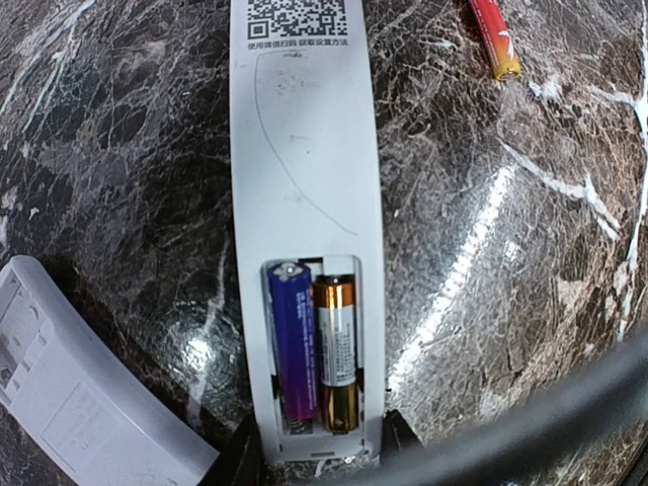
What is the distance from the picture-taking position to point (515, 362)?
4.22 inches

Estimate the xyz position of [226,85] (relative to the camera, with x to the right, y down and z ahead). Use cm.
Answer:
(-2.8, -5.1, 10.0)

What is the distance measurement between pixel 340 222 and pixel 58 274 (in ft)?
0.329

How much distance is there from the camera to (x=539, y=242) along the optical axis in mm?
106

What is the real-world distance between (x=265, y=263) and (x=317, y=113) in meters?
0.037

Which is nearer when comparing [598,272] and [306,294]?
[306,294]

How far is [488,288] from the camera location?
0.106m

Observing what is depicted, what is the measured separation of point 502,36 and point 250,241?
10.8cm

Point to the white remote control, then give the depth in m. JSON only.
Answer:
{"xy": [304, 182], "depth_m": 0.079}

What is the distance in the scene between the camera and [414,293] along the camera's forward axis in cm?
10.5

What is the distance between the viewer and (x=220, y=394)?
10.3 centimetres

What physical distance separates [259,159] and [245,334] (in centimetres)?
4.2

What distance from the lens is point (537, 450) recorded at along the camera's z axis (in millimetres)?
109

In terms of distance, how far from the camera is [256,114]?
0.078 metres

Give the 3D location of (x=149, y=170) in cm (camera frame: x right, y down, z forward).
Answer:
(-5.3, -2.3, 10.0)

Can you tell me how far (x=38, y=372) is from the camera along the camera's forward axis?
84mm
